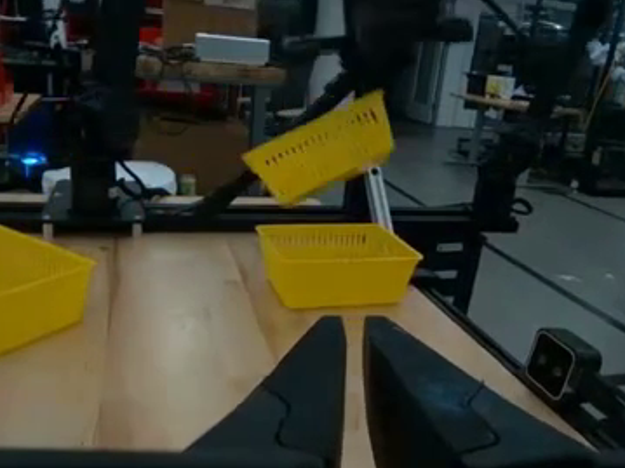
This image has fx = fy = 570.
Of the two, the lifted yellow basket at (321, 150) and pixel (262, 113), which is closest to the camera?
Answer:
lifted yellow basket at (321, 150)
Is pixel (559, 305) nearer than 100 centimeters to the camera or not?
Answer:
Nope
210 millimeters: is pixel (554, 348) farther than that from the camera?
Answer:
Yep
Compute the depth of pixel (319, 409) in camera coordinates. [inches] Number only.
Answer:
2.7
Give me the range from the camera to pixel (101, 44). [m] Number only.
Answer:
0.648
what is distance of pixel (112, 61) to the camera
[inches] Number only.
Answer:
25.8
